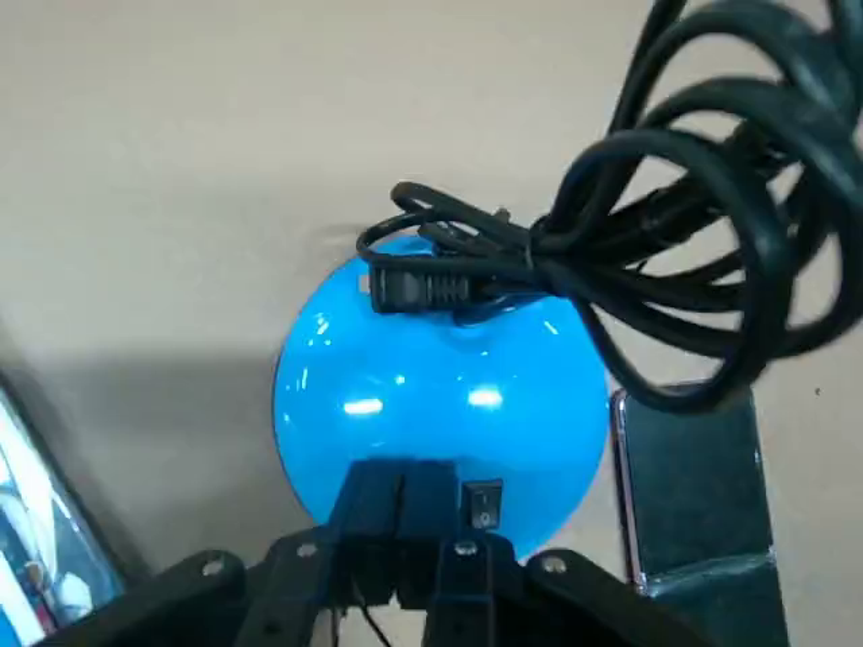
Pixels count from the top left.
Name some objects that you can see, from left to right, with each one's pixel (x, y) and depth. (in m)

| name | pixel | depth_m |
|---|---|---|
| black smartphone | [55, 568] | 0.171 |
| blue plate | [518, 396] | 0.216 |
| black power cable | [684, 299] | 0.086 |
| black smartphone | [693, 499] | 0.236 |

